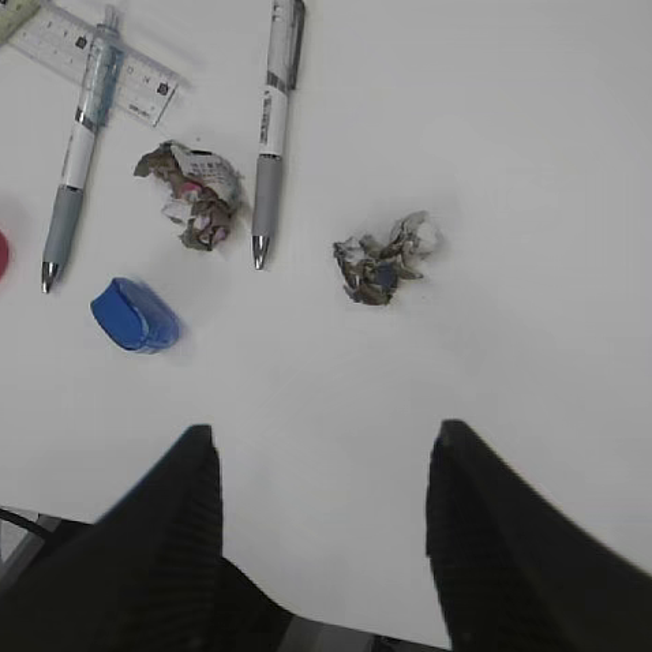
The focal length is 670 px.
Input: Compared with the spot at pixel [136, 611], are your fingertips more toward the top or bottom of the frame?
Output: top
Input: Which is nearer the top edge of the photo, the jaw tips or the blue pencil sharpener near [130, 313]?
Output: the blue pencil sharpener near [130, 313]
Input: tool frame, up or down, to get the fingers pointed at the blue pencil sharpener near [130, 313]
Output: down
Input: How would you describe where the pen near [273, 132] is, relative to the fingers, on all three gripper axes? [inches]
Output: left by 0.7 inches, up by 0.5 inches and forward by 9.1 inches
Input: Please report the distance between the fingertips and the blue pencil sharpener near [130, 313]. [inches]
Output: 8.2 inches
